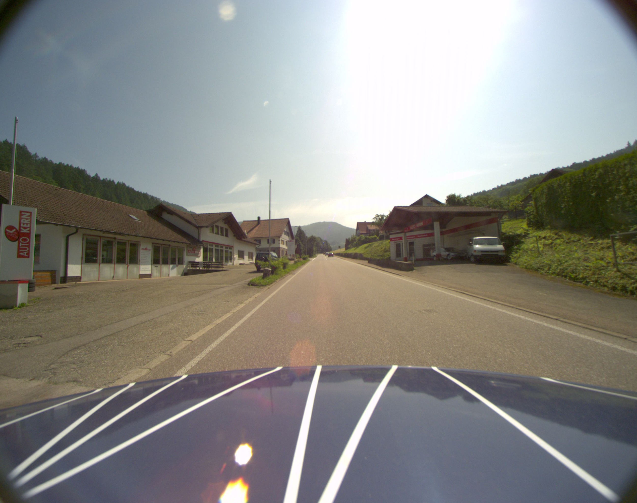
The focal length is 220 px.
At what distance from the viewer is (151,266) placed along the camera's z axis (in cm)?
1938

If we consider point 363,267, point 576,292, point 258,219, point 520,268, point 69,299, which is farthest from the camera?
point 258,219

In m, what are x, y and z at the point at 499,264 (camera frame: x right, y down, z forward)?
(12.72, 0.74, 15.87)

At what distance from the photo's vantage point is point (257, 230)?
5940 centimetres

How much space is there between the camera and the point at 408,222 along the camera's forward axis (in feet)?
85.3

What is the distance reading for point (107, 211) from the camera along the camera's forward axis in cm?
1910

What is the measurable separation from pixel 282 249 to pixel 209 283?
44.8 meters

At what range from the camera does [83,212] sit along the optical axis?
16.1 metres

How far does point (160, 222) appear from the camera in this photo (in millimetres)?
25160

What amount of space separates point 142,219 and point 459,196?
46.1 m

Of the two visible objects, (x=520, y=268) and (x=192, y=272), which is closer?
(x=520, y=268)

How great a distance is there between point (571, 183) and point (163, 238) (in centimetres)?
2912

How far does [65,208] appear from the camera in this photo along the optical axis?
15.2 metres

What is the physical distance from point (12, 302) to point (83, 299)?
6.99ft

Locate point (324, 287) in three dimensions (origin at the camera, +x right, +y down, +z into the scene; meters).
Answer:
(0.20, 1.60, 10.61)

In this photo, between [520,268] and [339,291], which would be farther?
[520,268]

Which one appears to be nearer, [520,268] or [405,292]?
[405,292]

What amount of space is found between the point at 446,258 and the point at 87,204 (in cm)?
3289

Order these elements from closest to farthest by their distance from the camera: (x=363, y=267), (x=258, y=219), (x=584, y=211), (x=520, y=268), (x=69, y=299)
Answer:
(x=69, y=299) < (x=584, y=211) < (x=520, y=268) < (x=363, y=267) < (x=258, y=219)

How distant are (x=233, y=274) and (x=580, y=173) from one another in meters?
23.2

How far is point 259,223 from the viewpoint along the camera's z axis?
6229 cm

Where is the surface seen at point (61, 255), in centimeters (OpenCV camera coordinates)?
(-1537, 6, 1329)

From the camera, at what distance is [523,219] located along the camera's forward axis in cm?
2360
